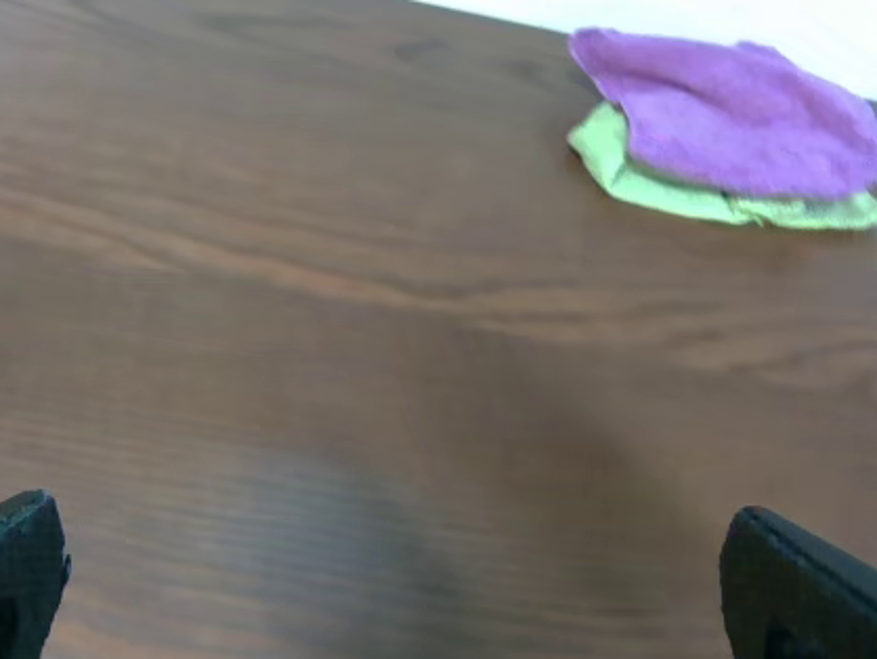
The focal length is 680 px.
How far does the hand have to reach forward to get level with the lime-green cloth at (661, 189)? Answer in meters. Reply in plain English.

In the pointing direction, the distance still to close between the jaws and the lime-green cloth at (661, 189) is 0.359 meters.

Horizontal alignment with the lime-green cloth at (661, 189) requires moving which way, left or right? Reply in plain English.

Relative to the gripper, the lime-green cloth at (661, 189) is on the right.

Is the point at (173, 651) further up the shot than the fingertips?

No.

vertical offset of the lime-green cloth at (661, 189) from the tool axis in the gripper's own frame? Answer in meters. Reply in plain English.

The up/down move of the end effector in its own frame that lines it up with the lime-green cloth at (661, 189) is 0.042 meters down.

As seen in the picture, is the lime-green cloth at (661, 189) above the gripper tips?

Yes.

